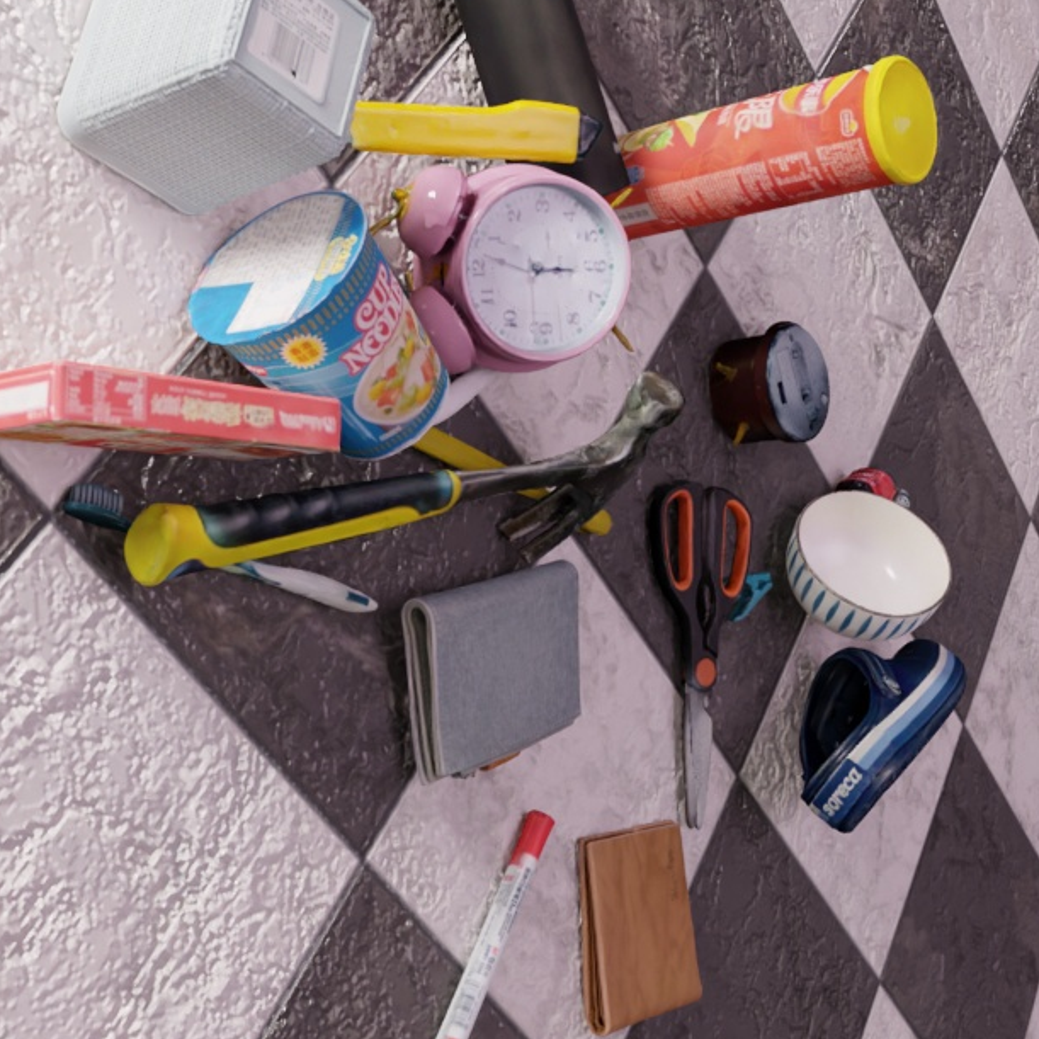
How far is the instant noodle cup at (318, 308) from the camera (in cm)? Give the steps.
Opposite edges: (227, 238), (438, 410)
Real size parallel to the image plane ≈ 13.3 cm
Size in pixels = √((438 − 227)² + (410 − 238)²) = 272 px
Focal length ≈ 1560 px
Depth = focal length × real size ÷ size in pixels = 1560 × 13.3 ÷ 272 = 76.3 cm
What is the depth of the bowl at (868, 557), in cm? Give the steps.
Opposite edges: (784, 568), (952, 568)
Real size parallel to the image plane ≈ 12.2 cm
Size in pixels = 952 − 784 = 168 px
Depth = focal length × real size ÷ size in pixels = 1560 × 12.2 ÷ 168 = 113.3 cm
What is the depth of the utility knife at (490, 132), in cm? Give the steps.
Opposite edges: (351, 121), (598, 132)
Real size parallel to the image plane ≈ 13.5 cm
Size in pixels = √((598 − 351)² + (132 − 121)²) = 247 px
Depth = focal length × real size ÷ size in pixels = 1560 × 13.5 ÷ 247 = 85.3 cm
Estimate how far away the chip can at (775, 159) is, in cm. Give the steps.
Opposite edges: (614, 200), (939, 136)
Real size parallel to the image plane ≈ 20.0 cm
Size in pixels = √((939 − 614)² + (200 − 136)²) = 331 px
Depth = focal length × real size ÷ size in pixels = 1560 × 20.0 ÷ 331 = 94.3 cm
